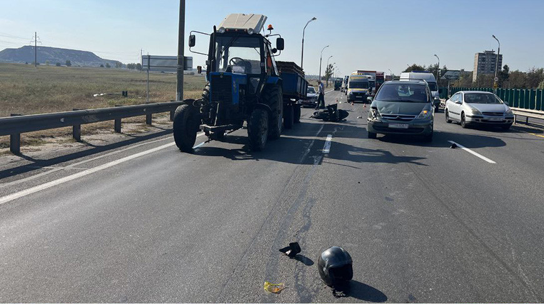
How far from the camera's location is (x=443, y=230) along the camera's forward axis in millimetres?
5977

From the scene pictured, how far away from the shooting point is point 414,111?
14852 mm

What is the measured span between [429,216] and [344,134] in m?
10.6

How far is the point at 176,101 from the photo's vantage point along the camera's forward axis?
20375 mm

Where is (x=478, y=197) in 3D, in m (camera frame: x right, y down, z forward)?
(3.09, 0.69, 7.74)

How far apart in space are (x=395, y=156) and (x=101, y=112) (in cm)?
781

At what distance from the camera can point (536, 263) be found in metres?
4.90

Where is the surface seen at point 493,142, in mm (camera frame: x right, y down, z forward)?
(6660, -291, 15531)

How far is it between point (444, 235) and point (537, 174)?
17.7 feet

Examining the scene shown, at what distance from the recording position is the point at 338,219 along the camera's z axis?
6.36m

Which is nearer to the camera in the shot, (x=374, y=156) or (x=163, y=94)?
(x=374, y=156)

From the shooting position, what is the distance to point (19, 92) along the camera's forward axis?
40188 millimetres

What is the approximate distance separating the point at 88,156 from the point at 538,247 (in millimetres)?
8730

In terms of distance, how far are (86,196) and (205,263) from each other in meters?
3.30

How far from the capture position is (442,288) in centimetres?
429

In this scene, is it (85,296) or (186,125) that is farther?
(186,125)

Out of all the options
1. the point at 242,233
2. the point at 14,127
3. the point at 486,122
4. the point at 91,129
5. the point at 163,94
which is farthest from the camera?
the point at 163,94

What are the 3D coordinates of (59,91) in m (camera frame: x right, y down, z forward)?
(-18.96, -5.37, 46.03)

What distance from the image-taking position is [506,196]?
7879 mm

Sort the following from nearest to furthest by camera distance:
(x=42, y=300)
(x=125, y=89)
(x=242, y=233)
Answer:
(x=42, y=300) < (x=242, y=233) < (x=125, y=89)

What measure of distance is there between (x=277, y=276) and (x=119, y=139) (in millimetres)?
10580

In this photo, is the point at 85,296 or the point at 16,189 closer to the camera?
the point at 85,296

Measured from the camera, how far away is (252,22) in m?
14.4
